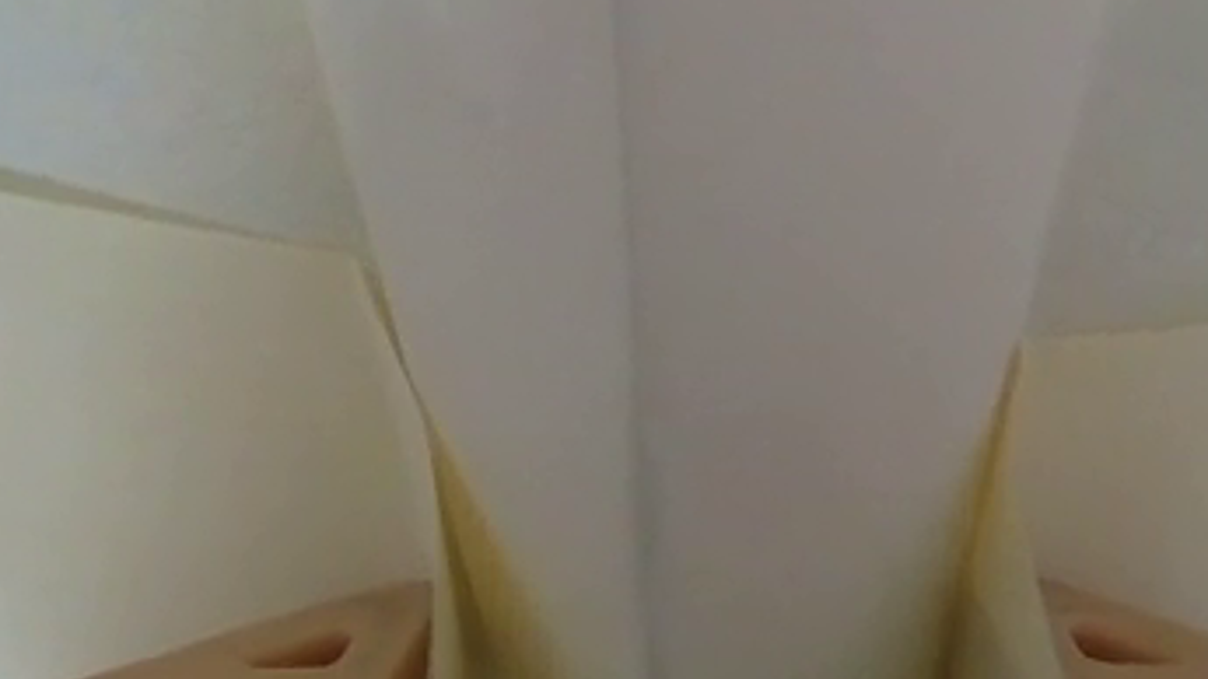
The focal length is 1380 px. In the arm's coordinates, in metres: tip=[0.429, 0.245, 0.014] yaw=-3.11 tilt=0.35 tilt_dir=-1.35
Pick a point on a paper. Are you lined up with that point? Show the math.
Paper: pixel (78, 435)
Spot straight below the gripper: (716, 642)
Gap right in the picture ~ -0.045 m
Gap up in the picture ~ 0.013 m
Picture right, in the arm's axes = (cos(yaw), sin(yaw)) = (cos(-3.11), sin(-3.11)) = (-1.000, -0.032)
Picture up, in the arm's axes = (-sin(yaw), cos(yaw)) = (0.032, -1.000)
Move = gap right * picture right + gap up * picture up = -0.045 * (-1.000, -0.032) + 0.013 * (0.032, -1.000) = (0.045, -0.012) m
New position = tip + move = (0.429, 0.245) + (0.045, -0.012) = (0.474, 0.233) m
Length of the move = sqrt(0.045**2 + (-0.012)**2) = 0.047 m
Lined up (within 0.02 m)? 0.047 >= 0.02, so no
